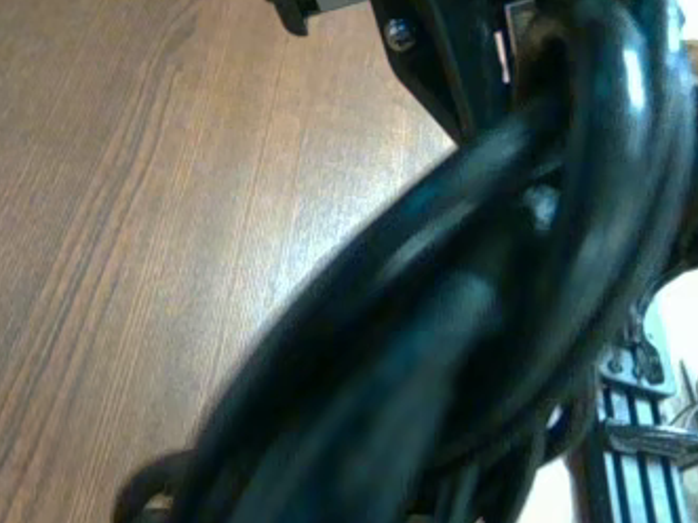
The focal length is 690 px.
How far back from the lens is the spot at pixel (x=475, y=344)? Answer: 3.4 inches.
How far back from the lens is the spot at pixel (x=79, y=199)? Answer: 16.2 inches.
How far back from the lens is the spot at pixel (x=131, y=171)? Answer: 17.3 inches.
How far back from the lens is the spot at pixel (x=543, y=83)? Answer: 3.9 inches.
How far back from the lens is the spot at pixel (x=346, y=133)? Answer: 21.3 inches.
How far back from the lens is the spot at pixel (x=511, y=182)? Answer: 3.6 inches.
